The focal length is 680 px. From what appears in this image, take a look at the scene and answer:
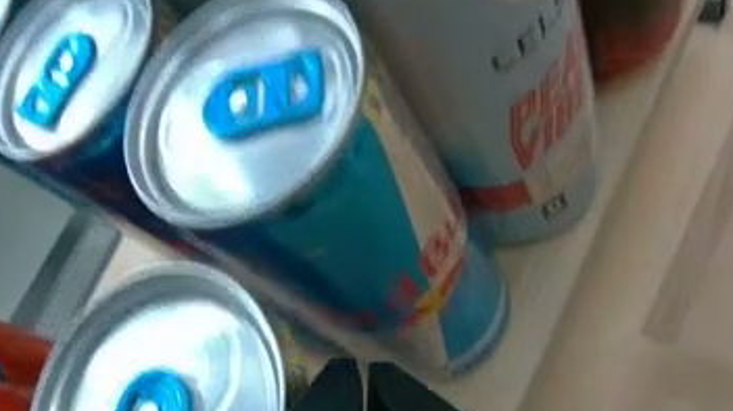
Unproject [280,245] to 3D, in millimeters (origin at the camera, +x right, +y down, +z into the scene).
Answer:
(-16, 7, 124)

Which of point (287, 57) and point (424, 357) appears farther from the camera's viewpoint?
point (424, 357)

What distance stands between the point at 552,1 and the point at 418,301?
0.07 meters

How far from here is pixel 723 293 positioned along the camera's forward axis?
0.820 feet

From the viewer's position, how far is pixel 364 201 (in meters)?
0.13

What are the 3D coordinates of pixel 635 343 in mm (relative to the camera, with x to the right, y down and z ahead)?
(98, 51, 253)

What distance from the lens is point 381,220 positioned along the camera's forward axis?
0.13 metres

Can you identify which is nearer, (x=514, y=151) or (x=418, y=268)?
(x=418, y=268)

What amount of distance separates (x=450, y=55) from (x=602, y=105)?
0.394 ft

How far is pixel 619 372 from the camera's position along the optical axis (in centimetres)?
25.0

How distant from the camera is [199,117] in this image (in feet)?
0.42

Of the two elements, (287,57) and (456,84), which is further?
(456,84)

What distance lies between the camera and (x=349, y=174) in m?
0.12

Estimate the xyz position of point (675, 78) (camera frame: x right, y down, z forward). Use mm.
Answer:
(124, -51, 292)

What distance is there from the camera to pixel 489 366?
0.22 metres

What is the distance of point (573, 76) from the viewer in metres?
0.17

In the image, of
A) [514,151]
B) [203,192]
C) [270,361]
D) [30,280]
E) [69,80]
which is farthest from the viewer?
[30,280]

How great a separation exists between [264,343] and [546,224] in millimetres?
140

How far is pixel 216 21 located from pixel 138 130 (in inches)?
1.05

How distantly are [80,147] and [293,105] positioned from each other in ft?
0.18

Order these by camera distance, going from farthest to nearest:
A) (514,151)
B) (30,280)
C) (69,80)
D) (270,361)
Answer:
(30,280)
(514,151)
(69,80)
(270,361)

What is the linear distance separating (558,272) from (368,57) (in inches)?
5.20

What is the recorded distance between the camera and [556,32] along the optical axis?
6.11 inches
